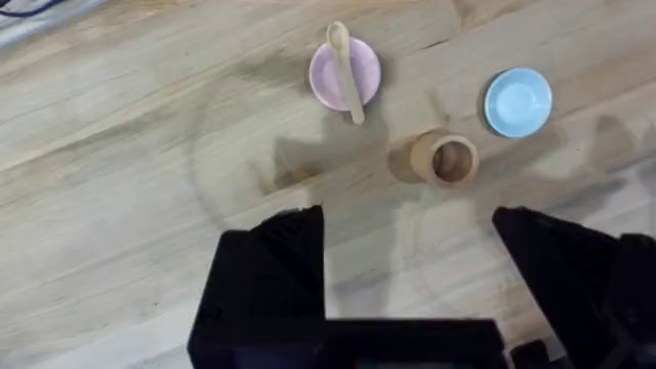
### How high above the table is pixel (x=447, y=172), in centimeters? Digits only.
3.3

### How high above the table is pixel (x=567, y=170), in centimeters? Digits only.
0.0

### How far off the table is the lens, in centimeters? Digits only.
43.6

